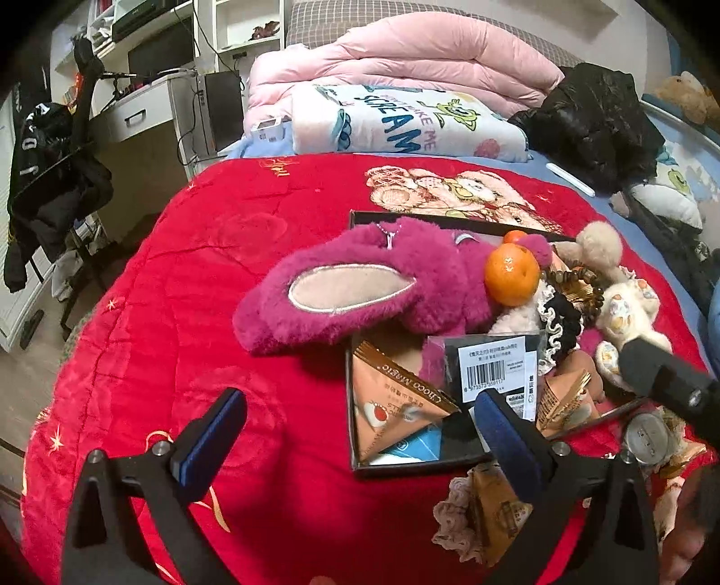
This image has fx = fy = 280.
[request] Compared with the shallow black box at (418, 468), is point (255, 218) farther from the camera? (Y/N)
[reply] Y
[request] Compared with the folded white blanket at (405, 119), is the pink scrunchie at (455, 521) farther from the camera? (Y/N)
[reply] N
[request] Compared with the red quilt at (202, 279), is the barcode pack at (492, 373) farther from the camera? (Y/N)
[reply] N
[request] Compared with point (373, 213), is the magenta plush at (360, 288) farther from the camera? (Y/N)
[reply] N
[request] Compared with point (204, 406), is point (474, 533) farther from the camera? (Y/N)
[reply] N
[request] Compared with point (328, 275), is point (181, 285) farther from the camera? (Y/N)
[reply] Y
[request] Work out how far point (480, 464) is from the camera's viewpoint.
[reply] approximately 4.6 inches
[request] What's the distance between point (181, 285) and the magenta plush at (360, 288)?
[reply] approximately 7.9 inches
